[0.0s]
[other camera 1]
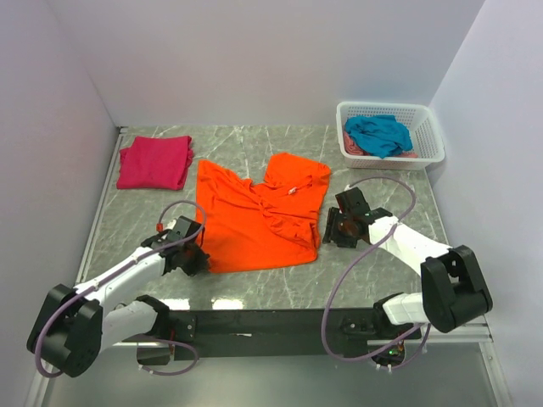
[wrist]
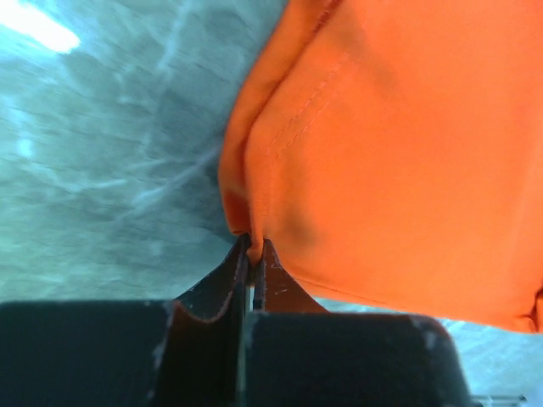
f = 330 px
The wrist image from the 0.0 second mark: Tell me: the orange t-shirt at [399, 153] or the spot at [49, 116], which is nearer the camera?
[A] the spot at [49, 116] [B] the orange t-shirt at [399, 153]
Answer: A
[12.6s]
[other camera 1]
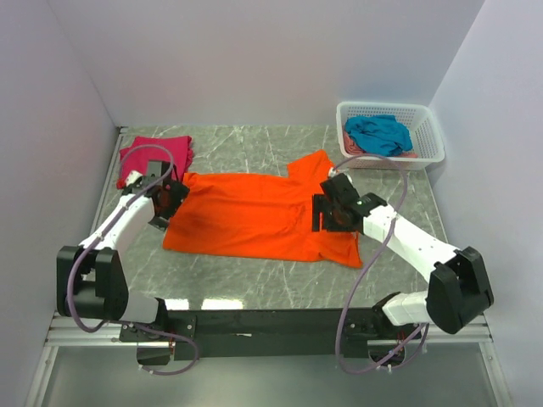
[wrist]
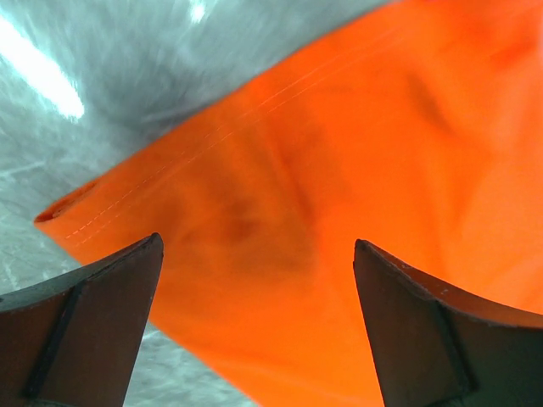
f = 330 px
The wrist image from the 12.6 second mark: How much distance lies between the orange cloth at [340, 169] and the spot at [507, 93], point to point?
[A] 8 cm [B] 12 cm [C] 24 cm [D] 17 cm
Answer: B
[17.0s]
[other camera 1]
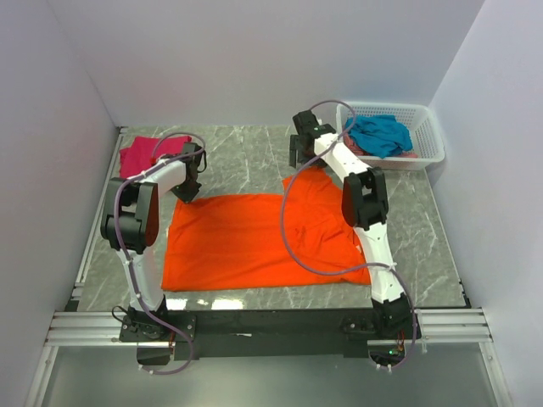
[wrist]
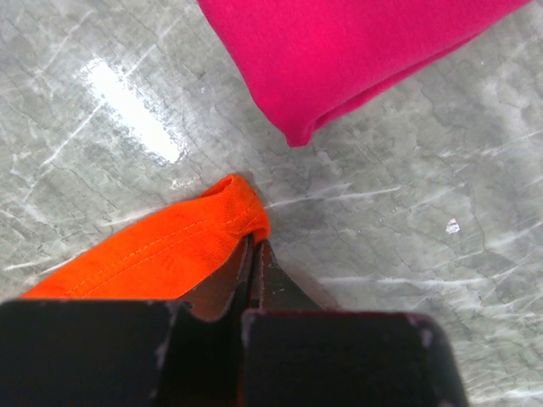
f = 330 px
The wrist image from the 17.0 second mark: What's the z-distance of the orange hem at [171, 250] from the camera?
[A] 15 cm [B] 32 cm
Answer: A
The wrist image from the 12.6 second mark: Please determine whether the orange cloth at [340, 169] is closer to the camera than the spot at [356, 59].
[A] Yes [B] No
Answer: B
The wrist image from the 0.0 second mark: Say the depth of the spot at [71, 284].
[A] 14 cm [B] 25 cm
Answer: A
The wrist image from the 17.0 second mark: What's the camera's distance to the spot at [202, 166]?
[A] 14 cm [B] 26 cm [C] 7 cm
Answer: A
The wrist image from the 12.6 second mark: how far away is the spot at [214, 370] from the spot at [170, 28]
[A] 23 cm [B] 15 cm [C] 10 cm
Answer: A
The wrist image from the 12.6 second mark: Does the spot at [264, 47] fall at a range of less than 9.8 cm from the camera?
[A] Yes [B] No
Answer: B
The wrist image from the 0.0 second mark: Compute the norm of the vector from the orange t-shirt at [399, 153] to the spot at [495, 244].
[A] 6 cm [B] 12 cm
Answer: B
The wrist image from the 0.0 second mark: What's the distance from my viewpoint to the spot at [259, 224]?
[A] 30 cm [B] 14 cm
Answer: B
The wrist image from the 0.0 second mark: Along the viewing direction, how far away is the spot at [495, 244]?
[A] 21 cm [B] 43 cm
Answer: A
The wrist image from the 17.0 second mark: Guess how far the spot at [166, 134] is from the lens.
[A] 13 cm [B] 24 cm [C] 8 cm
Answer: A
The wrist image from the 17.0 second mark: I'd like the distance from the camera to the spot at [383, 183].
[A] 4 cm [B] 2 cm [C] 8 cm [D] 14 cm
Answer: D
